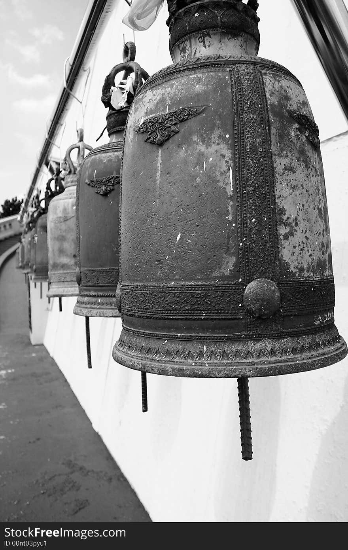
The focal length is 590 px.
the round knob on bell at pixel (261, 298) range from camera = 101.7 cm
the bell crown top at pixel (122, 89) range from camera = 179.4 cm
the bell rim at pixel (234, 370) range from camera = 100.9 cm
